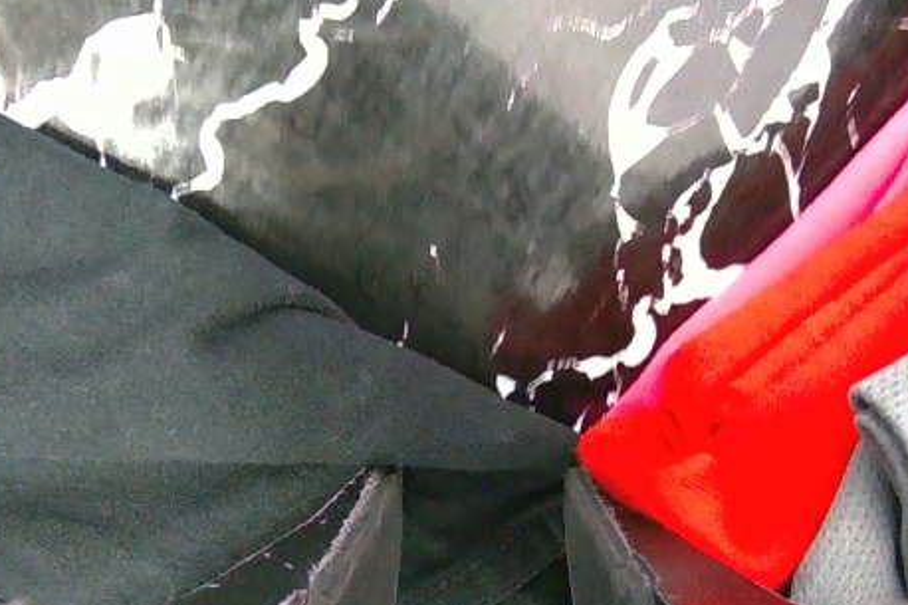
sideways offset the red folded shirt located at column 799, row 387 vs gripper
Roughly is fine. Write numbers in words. right: five centimetres
